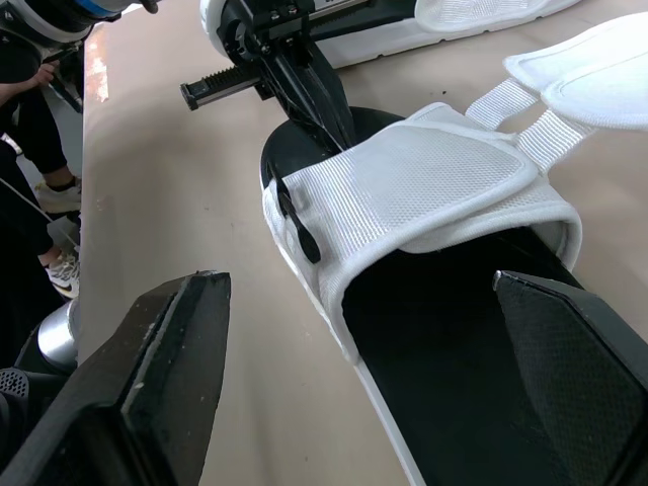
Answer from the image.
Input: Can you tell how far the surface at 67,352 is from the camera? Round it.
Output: around 0.36 m
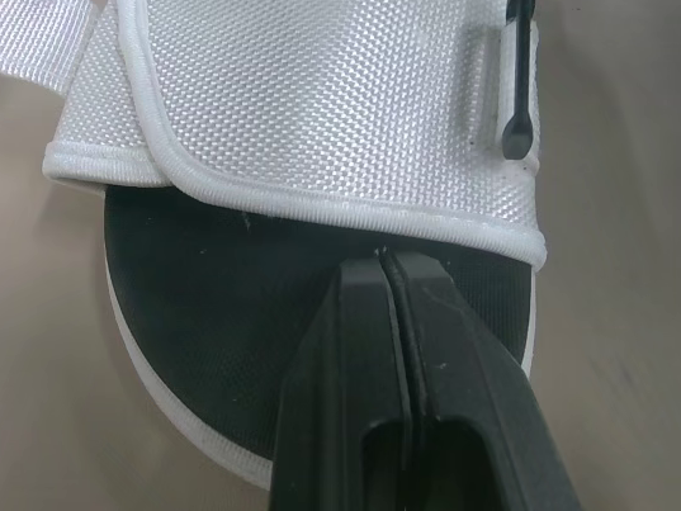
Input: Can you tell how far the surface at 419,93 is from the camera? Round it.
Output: around 0.11 m
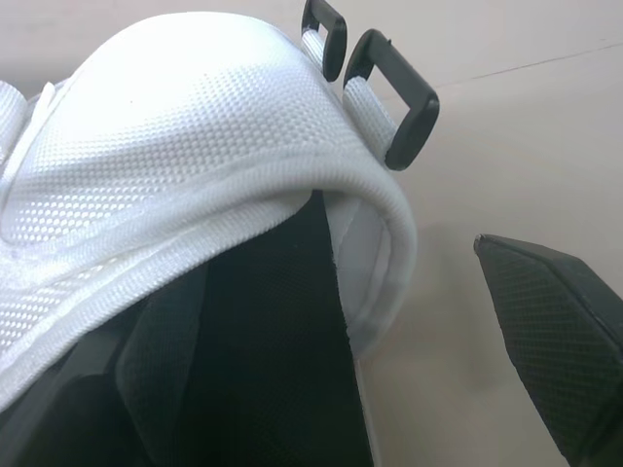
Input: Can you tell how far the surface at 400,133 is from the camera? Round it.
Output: around 0.08 m
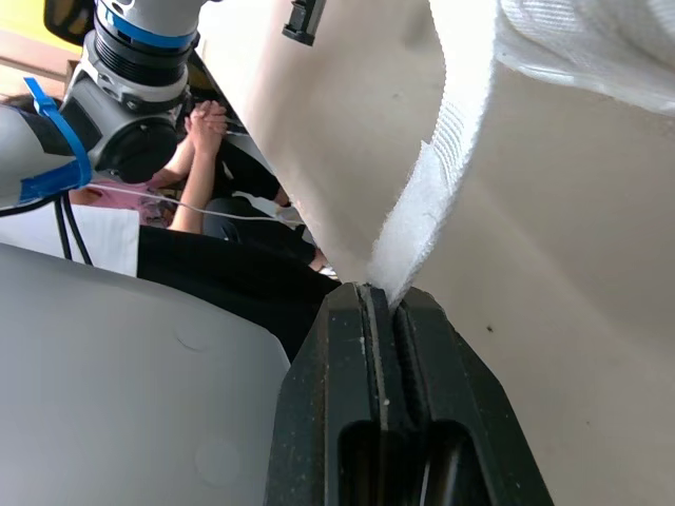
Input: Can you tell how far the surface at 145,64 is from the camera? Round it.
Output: around 0.25 m
